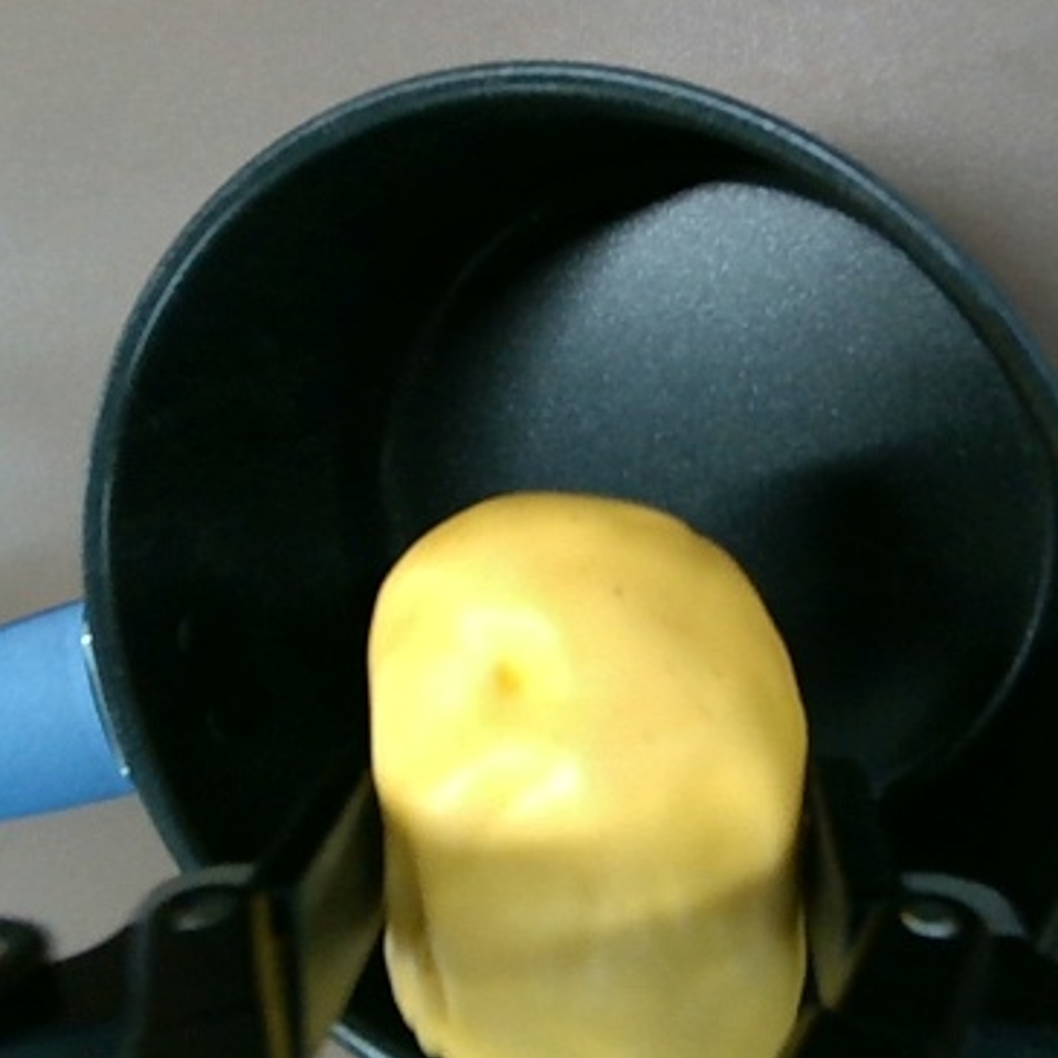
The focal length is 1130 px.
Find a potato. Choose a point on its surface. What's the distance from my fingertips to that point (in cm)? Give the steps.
Where the fingertips would meet: pixel (603, 810), depth ≈ 16.4 cm
Potato: pixel (586, 786), depth ≈ 13.2 cm
Forward = object depth - fingertip depth = 13.2 - 16.4 = -3.2 cm
Right of the fingertips ≈ 0.0 cm
Down from the fingertips ≈ -1.4 cm
Straight-line distance = √(forward² + right² + down²) = √((-3.2)² + 0.0² + (-1.4)²) = 3.5 cm
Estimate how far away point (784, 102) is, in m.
0.229
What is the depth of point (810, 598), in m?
0.226
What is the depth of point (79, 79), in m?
0.285
